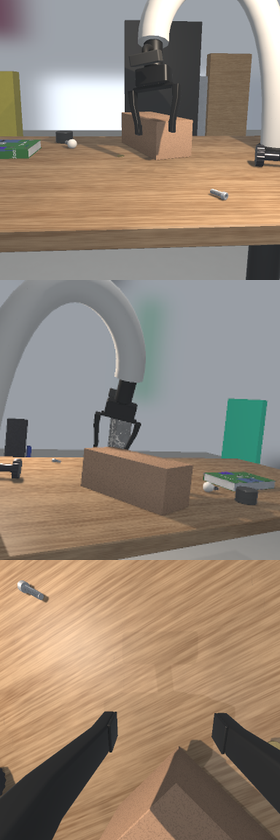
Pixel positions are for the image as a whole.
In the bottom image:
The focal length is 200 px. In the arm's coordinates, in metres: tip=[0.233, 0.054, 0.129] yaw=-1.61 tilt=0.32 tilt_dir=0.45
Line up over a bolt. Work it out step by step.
Bolt: pixel (29, 590)
Spot straight below the gripper: (170, 714)
Error right in the picture ≈ -0.165 m
Error up in the picture ≈ 0.141 m
Picture right, in the arm's axes = (cos(yaw), sin(yaw)) = (cos(-1.61), sin(-1.61)) = (-0.039, -0.999)
Picture up, in the arm's axes = (-sin(yaw), cos(yaw)) = (0.999, -0.039)
Move = error right × picture right + error up × picture up = -0.165 × (-0.039, -0.999) + 0.141 × (0.999, -0.039) = (0.147, 0.159) m
Goal = tip + move = (0.233, 0.054) + (0.147, 0.159) = (0.380, 0.213) m
Distance to move = √(0.147² + 0.159²) = 0.217 m
Lined up already (within 0.02 m)? 0.217 ≥ 0.02, so no
